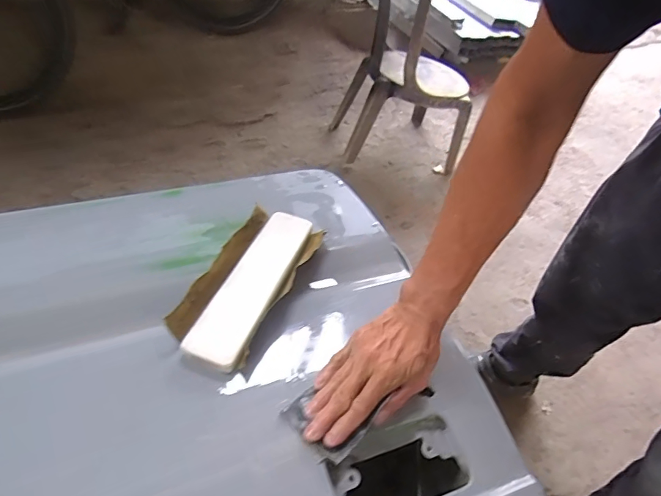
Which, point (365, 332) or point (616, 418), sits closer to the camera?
point (365, 332)

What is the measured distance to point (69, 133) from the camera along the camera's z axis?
1.653 m

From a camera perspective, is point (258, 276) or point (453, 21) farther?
point (453, 21)

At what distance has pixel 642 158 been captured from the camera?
2.051 feet

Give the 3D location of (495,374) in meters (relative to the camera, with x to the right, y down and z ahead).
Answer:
(0.398, 0.305, 1.107)

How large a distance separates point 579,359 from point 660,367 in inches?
21.95

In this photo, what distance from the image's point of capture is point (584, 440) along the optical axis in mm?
1108

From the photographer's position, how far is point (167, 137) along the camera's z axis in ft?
5.799

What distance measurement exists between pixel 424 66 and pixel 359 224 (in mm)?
1283

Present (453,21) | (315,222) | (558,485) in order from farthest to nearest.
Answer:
(453,21) → (558,485) → (315,222)

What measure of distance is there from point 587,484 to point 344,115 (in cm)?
154.2

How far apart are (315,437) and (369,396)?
6.5 cm

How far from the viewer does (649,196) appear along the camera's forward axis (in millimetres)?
611

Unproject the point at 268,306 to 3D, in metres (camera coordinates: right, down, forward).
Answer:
(-0.073, 0.068, 0.523)

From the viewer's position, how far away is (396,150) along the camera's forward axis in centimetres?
191.5

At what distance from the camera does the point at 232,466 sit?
41.9 cm

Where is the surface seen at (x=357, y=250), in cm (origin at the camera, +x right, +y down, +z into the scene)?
(3.8, 0.3, 63.6)

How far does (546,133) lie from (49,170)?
1701 millimetres

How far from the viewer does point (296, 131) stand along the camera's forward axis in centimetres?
192.1

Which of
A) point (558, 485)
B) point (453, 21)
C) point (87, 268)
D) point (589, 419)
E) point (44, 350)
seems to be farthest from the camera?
point (453, 21)

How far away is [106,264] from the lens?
56.1 centimetres

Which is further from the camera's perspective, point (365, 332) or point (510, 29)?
point (510, 29)

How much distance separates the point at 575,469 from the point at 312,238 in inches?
35.32
